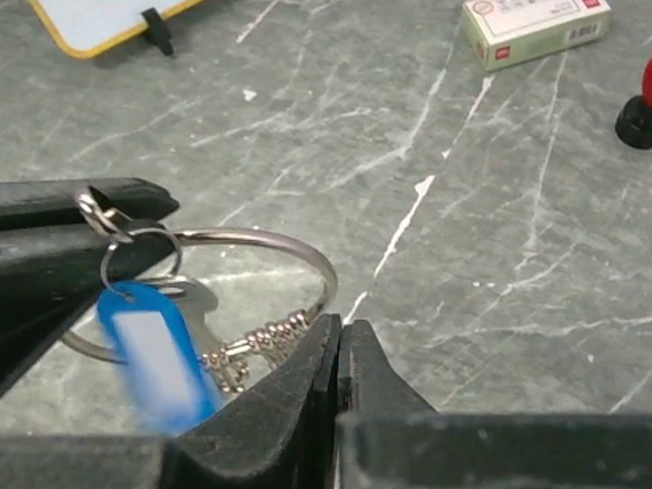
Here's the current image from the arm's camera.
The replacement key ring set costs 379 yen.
camera to the spot at pixel (446, 339) distance pls
The camera is 43.4 centimeters from the spot at pixel (446, 339).
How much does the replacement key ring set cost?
The replacement key ring set costs 379 yen.
Find the distance between the spot at pixel (59, 135) and the camera.
Roughly 55.6 centimeters.
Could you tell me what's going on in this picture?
Dark gripper fingers are near a metal ring holding a key and a blue tag, above a grey marbled surface with a small box and a few other items on it.
Which is farther from the spot the photo was taken from, the point at (157, 352) or the spot at pixel (540, 123)?
Farther: the spot at pixel (540, 123)
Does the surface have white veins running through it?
Yes, white veins run across the grey surface.
how far away is the spot at pixel (296, 82) from the point at (157, 352)
Approximately 44.5 centimeters.
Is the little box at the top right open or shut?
It looks shut.
